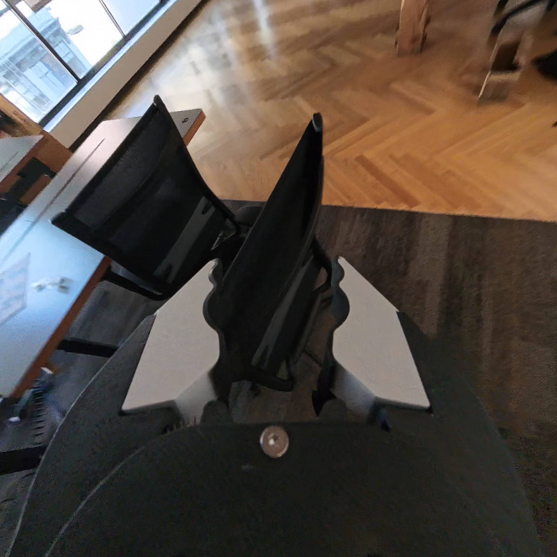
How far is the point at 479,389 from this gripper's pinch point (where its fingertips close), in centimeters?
121.5

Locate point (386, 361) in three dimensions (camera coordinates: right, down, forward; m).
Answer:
(0.033, 0.025, 0.072)

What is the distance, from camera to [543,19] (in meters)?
1.72

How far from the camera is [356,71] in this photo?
2.14 m

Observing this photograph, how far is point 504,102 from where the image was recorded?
1.50m

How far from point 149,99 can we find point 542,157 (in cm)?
434.7

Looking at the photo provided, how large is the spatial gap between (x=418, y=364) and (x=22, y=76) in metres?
5.16

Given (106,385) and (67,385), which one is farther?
(67,385)

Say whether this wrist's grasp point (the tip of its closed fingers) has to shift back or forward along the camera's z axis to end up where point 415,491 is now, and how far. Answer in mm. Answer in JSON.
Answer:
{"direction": "back", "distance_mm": 110}

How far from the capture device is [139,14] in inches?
157.78

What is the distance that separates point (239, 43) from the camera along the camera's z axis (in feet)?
10.76

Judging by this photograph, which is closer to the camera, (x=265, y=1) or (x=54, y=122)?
(x=54, y=122)

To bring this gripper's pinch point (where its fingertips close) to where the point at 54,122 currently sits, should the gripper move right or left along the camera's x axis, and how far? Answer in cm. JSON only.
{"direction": "left", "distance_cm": 308.2}

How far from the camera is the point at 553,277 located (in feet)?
3.35

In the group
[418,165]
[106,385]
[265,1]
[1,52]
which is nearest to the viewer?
[106,385]

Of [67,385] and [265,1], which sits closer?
[67,385]

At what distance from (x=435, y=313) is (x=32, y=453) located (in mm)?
1904

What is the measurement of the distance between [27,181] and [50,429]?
166.3cm

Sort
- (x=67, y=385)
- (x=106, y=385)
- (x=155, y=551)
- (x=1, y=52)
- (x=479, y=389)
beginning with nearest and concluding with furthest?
(x=155, y=551)
(x=106, y=385)
(x=479, y=389)
(x=67, y=385)
(x=1, y=52)

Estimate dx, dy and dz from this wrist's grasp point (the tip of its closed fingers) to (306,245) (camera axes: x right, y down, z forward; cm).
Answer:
(6.1, -5.8, 35.2)

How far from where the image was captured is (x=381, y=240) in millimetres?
1338

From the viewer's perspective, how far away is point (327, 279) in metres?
0.94

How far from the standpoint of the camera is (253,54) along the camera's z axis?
298.2 centimetres

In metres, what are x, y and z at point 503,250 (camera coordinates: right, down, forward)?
(1.084, -0.133, 1.125)

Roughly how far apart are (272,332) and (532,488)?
1.03 m

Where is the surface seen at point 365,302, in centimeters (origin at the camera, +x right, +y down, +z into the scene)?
(3.5, 1.0, 9.6)

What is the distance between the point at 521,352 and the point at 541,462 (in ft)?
1.23
